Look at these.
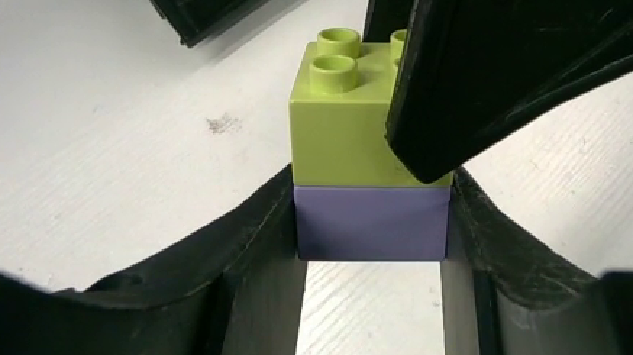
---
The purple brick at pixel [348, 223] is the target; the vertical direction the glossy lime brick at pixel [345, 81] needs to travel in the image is down.
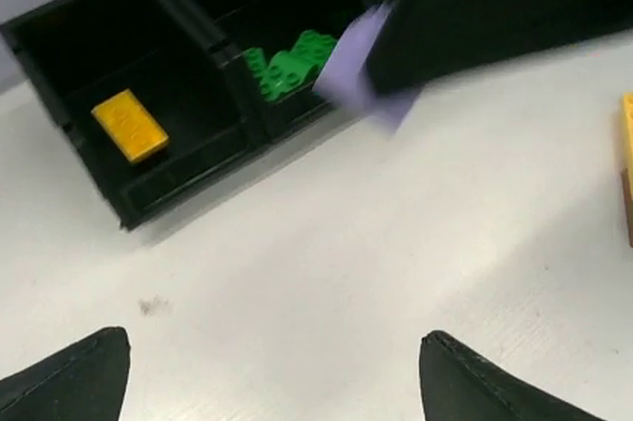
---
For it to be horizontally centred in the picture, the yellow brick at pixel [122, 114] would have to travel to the right.
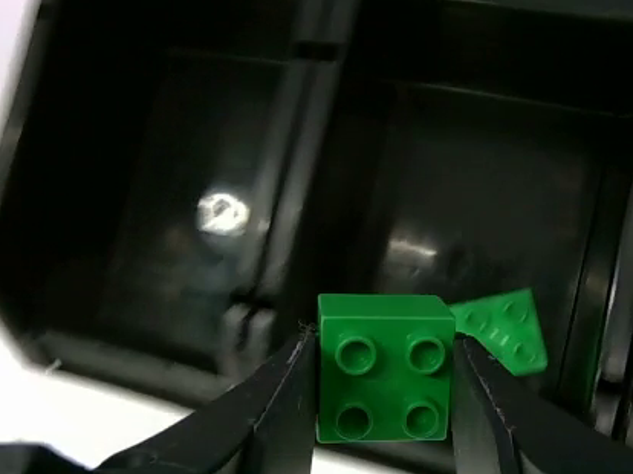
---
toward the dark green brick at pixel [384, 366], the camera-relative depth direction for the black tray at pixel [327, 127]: closer
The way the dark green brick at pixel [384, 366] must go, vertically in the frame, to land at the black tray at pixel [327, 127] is up.
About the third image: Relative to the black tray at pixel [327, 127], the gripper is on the right.
